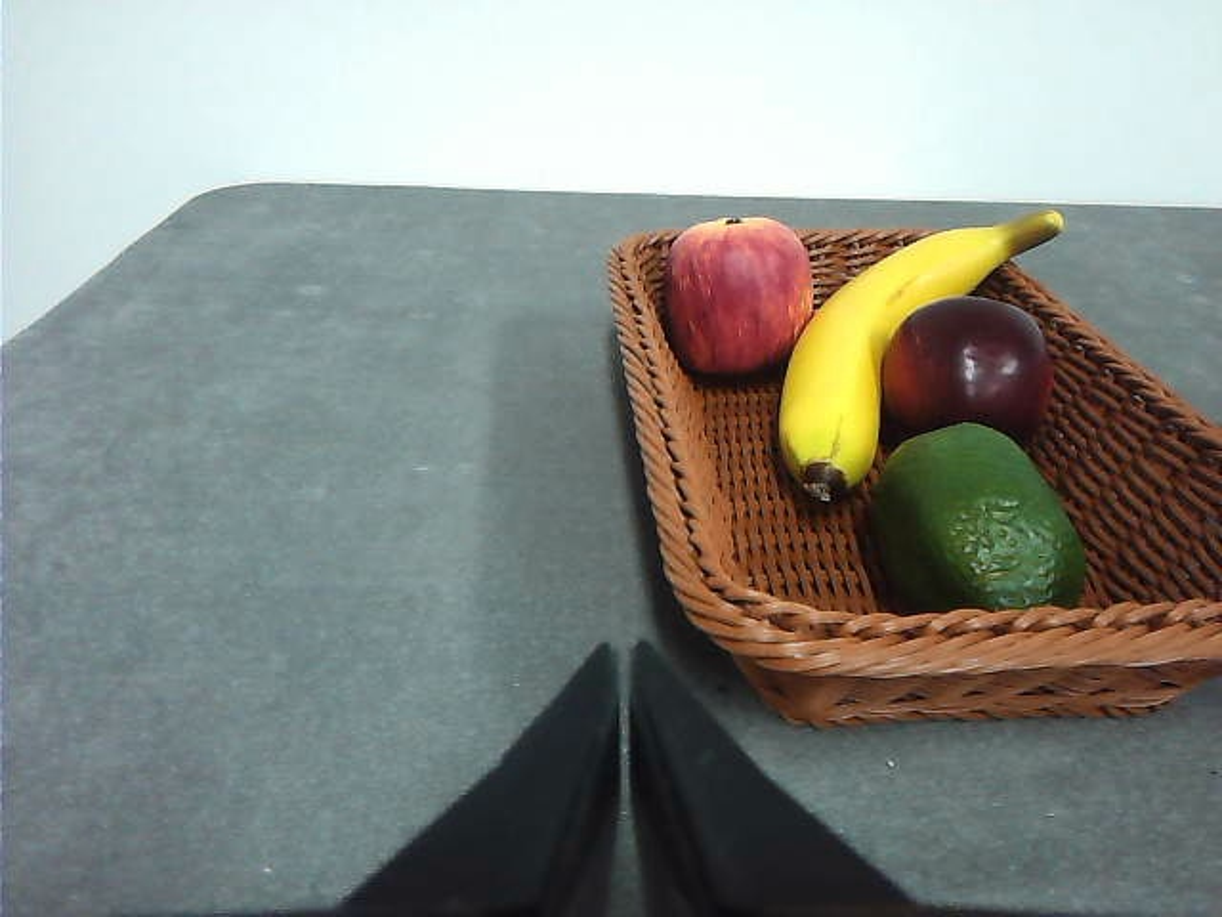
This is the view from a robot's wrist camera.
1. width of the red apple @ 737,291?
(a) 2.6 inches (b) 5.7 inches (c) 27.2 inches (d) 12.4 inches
(a) 2.6 inches
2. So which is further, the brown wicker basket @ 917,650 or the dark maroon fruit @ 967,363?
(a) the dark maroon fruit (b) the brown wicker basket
(a) the dark maroon fruit
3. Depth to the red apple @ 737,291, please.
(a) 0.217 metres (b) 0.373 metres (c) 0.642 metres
(b) 0.373 metres
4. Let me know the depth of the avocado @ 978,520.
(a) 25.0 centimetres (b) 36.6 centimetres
(a) 25.0 centimetres
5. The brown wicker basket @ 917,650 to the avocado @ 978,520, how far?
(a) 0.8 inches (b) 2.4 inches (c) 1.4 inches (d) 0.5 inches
(b) 2.4 inches
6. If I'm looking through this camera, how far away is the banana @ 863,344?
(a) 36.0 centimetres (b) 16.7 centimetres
(a) 36.0 centimetres
